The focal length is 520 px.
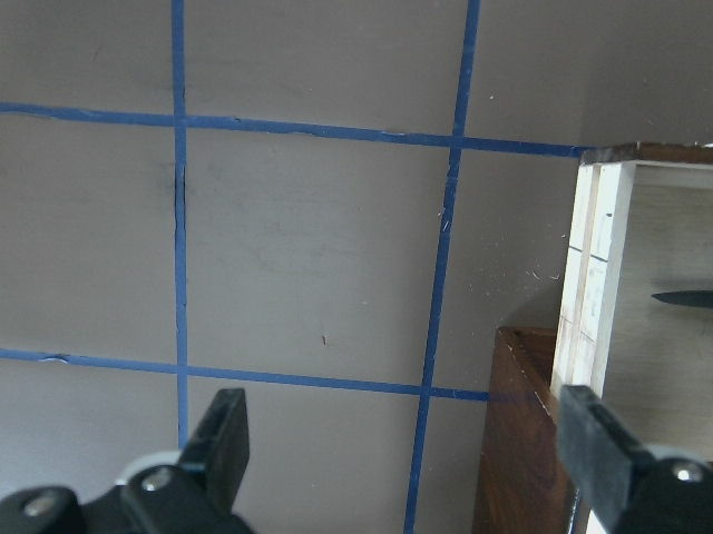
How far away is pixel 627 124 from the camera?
0.435 metres

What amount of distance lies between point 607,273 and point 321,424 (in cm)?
32.3

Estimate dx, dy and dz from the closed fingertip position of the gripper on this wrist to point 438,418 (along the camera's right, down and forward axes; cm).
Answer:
(6.0, 11.2, 35.0)

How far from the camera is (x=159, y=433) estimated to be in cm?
52.4

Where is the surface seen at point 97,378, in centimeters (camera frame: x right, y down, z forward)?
(-26.3, 11.2, 51.1)

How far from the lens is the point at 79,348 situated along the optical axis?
0.503 meters

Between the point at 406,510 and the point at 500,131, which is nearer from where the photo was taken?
the point at 500,131

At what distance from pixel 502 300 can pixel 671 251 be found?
0.159 metres

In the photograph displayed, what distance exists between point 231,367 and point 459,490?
261mm

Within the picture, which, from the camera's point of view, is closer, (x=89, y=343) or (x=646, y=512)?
(x=646, y=512)

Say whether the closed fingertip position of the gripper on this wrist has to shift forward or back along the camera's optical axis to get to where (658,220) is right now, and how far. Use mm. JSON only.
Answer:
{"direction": "forward", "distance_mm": 182}

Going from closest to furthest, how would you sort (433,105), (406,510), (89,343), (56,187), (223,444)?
(223,444) < (433,105) < (56,187) < (89,343) < (406,510)

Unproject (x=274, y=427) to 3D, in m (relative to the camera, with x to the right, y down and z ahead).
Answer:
(-0.090, 0.162, 0.518)

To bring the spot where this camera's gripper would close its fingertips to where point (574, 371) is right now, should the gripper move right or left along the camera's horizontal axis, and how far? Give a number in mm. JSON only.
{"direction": "right", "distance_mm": 122}

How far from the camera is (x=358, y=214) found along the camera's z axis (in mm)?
461

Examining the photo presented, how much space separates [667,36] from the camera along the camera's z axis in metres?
0.418

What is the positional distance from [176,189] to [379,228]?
183 mm

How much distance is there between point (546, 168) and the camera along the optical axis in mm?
446

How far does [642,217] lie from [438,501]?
350 mm

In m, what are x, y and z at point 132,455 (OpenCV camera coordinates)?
(-0.239, 0.195, 0.532)

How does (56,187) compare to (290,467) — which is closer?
(56,187)

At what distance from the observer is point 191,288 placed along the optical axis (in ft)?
1.588

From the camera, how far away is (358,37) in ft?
1.393

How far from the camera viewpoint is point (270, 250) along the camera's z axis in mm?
472

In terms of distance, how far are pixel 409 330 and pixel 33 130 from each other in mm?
377

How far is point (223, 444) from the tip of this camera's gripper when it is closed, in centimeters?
5.9

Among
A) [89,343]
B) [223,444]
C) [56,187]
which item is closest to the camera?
[223,444]
